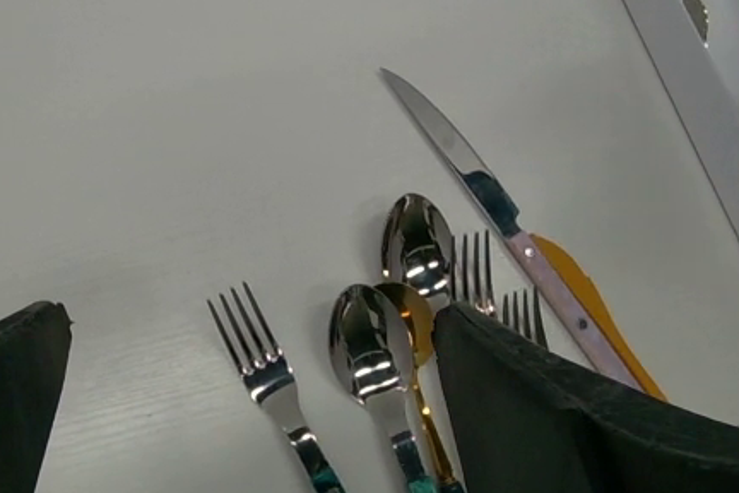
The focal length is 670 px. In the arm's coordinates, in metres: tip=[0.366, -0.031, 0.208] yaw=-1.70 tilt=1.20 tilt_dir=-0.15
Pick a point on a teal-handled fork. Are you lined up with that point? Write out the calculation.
Teal-handled fork: at (289, 401)
Spot straight below the gripper: (245, 391)
Gap right in the image ≈ 0.022 m
Gap up in the image ≈ -0.005 m
Image right, in the arm's axes = (cos(yaw), sin(yaw)) = (cos(-1.70), sin(-1.70)) = (-0.129, -0.992)
Image up, in the arm's axes = (-sin(yaw), cos(yaw)) = (0.992, -0.129)
Move = gap right × image right + gap up × image up = 0.022 × (-0.129, -0.992) + (-0.005) × (0.992, -0.129) = (-0.008, -0.021) m
New position = tip + move = (0.366, -0.031) + (-0.008, -0.021) = (0.358, -0.052) m
Distance to move = √((-0.008)² + (-0.021)²) = 0.022 m
Lined up (within 0.02 m)? 0.022 ≥ 0.02, so no
